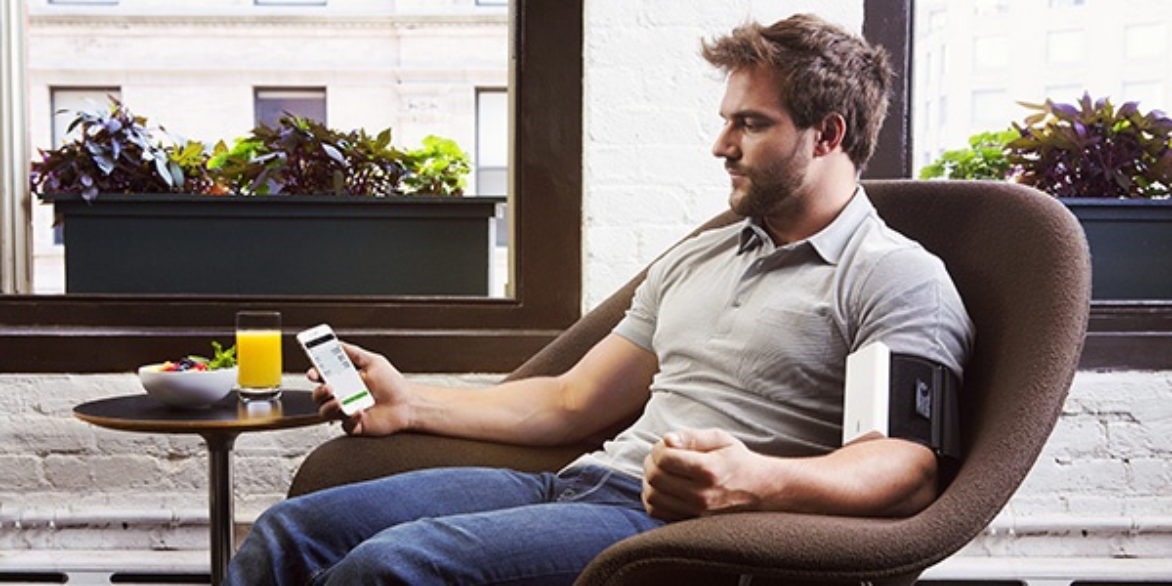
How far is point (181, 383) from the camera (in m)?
1.918
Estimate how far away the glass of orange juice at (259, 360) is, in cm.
201.8
